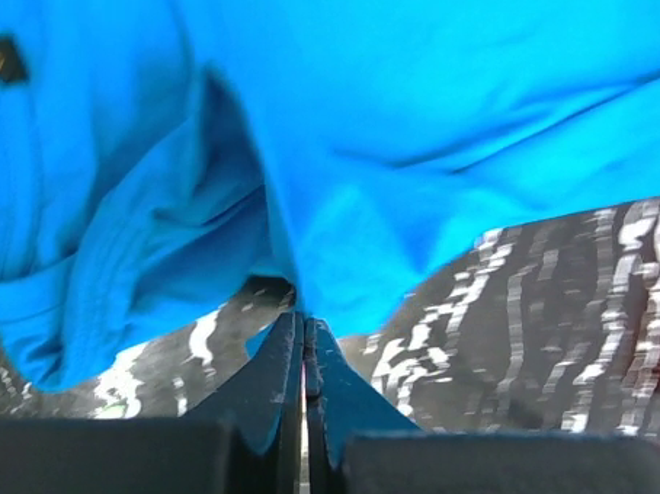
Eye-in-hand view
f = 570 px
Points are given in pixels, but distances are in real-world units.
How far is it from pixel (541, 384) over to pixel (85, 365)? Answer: 0.286 meters
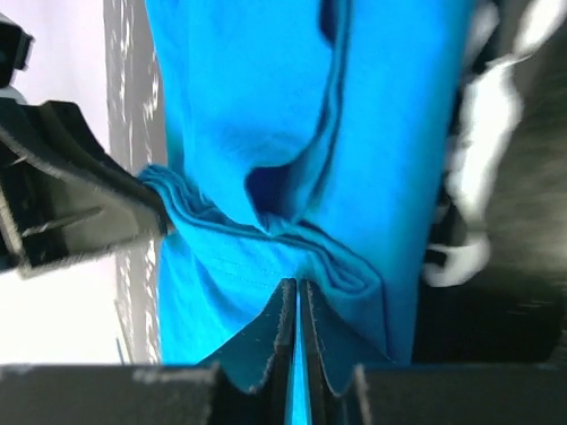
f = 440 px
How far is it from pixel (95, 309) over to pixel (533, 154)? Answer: 0.829 meters
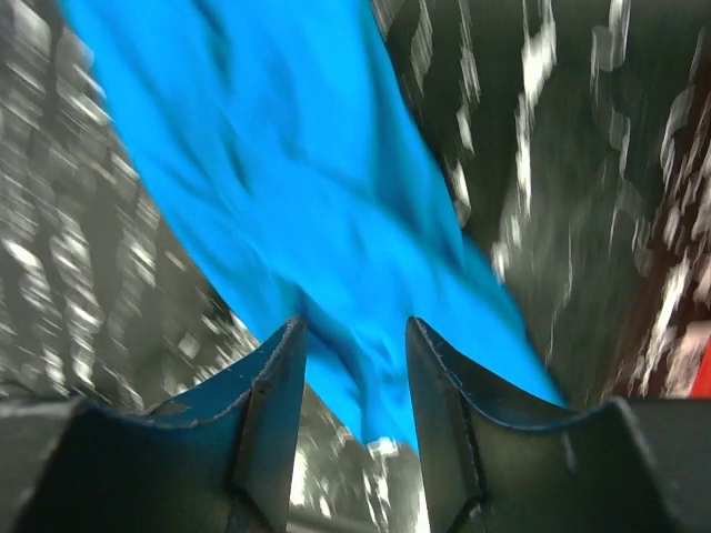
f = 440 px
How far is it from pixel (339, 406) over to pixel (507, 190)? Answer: 0.188 meters
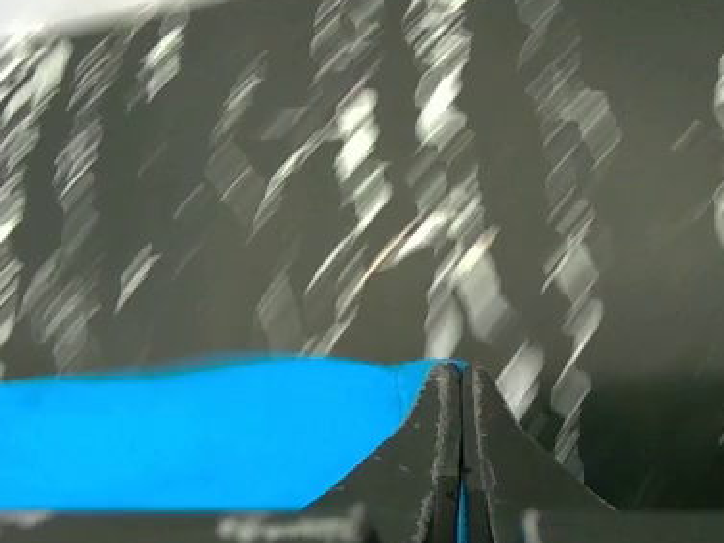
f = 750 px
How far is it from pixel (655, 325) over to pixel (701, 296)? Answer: 0.016 meters
